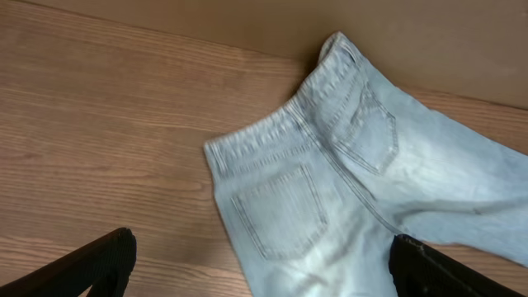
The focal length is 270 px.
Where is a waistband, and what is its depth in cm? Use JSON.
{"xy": [299, 107], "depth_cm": 48.1}
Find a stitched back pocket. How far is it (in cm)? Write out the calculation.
Position in the image: (281, 213)
Edge pixels: (268, 181), (303, 255)
Size in pixels = sqrt((303 - 268)^2 + (255 - 181)^2) = 82 px
True size: about 13.1 cm
Depth = focal length * true size / size in pixels = 270 * 13.1 / 82 = 43.1 cm
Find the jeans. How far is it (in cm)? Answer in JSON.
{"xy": [356, 169], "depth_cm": 47.1}
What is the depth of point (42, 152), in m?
0.413
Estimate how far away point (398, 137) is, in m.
0.493
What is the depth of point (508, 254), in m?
0.472
